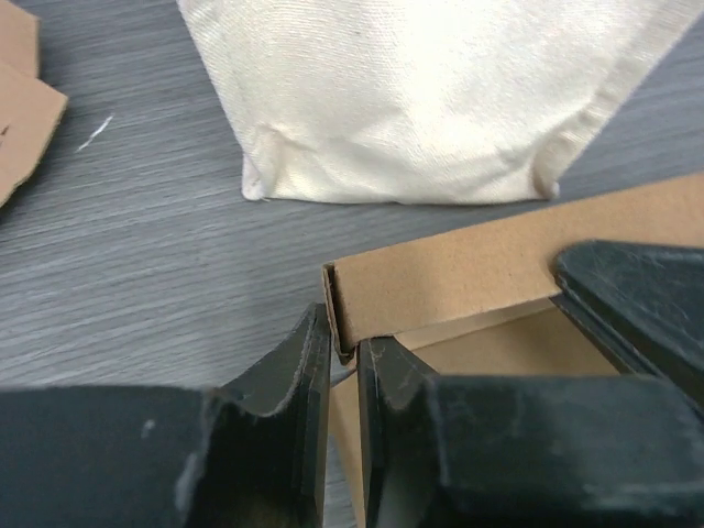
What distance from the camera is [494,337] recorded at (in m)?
0.19

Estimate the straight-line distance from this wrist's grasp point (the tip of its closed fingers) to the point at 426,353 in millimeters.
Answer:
52

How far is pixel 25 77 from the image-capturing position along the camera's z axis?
0.19 m

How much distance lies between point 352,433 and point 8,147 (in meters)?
0.20

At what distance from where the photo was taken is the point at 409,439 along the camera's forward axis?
4.6 cm

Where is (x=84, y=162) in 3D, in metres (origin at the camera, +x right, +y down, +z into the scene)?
(-0.127, -0.049, 0.202)

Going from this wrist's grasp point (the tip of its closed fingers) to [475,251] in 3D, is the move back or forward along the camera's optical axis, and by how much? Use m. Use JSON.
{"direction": "back", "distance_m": 0.039}

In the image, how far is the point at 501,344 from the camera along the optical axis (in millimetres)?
184

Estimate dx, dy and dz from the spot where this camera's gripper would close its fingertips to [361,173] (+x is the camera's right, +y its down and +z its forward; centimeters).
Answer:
(0.7, -5.6, 2.8)

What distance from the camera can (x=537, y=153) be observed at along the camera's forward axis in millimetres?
182

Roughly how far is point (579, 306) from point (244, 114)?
0.12 metres

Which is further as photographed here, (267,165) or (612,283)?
(267,165)

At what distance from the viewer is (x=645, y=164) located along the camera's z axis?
8.41 inches

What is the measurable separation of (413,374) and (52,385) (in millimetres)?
174

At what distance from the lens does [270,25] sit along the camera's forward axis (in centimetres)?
12.5

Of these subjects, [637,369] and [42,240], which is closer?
[637,369]

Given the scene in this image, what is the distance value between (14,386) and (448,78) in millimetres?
210

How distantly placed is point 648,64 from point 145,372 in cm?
22.0

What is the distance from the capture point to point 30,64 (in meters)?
0.19

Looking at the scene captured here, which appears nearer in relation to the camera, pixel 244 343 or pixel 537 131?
pixel 537 131

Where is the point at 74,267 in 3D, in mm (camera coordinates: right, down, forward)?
(-125, 1, 192)

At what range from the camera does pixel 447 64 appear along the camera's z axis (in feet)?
0.43

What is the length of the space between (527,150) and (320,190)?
0.09 meters

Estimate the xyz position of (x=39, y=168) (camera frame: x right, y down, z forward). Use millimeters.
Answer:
(-148, -46, 201)

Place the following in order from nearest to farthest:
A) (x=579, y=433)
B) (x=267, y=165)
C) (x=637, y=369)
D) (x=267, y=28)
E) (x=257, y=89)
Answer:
(x=579, y=433) → (x=637, y=369) → (x=267, y=28) → (x=257, y=89) → (x=267, y=165)

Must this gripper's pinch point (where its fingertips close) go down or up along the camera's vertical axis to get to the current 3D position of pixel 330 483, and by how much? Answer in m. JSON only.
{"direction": "down", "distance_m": 0.072}

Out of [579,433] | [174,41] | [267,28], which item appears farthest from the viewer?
[174,41]
